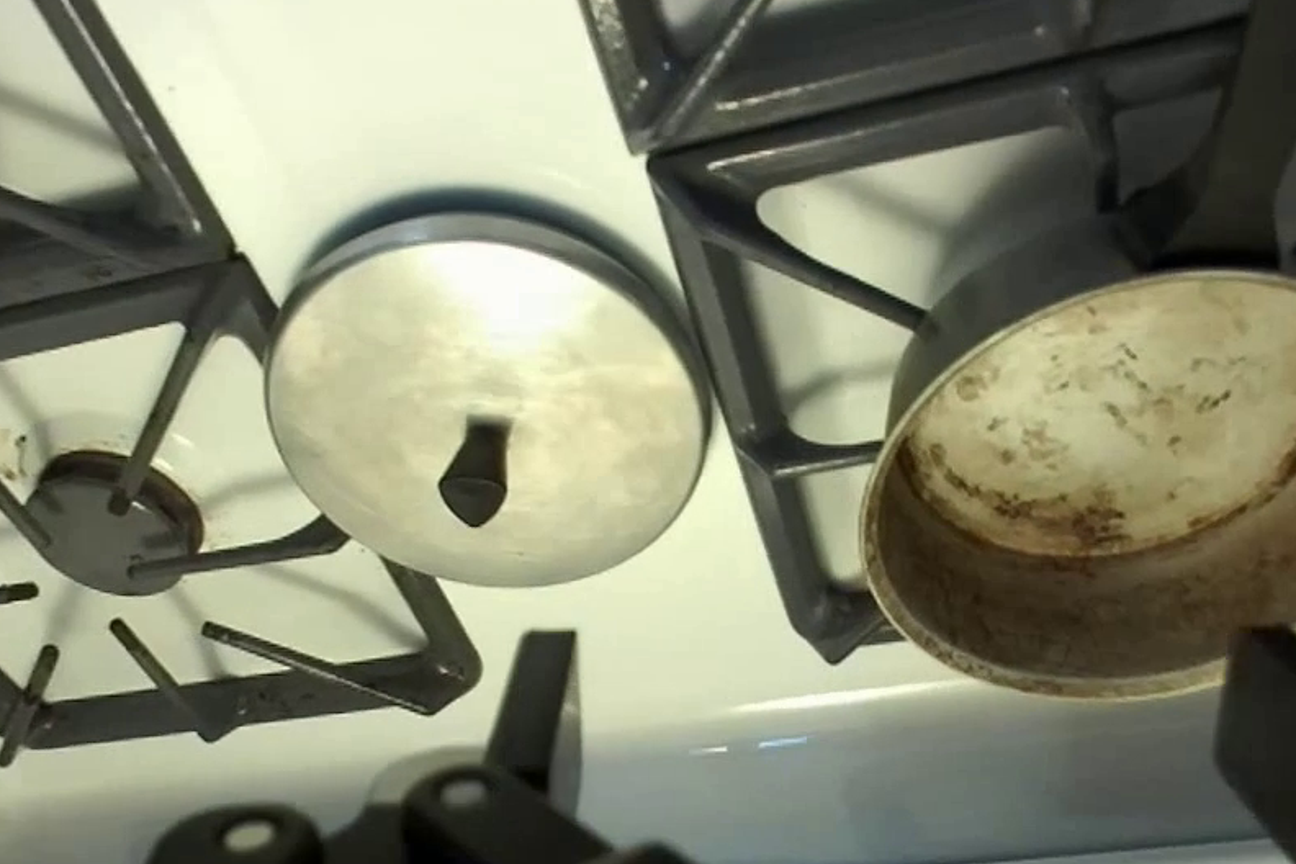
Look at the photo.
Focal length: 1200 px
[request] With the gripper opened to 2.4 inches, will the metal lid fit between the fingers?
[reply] Nope
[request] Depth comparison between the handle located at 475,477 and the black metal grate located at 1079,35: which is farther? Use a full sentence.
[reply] Between the handle located at 475,477 and the black metal grate located at 1079,35, the one lying at greater depth is the handle.
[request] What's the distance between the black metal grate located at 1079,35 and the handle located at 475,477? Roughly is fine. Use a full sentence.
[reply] Going straight from the black metal grate located at 1079,35 to the handle located at 475,477 covers 9 inches.
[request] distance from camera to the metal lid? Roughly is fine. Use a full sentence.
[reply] From where the picture was taken, the metal lid is about 16 inches away.
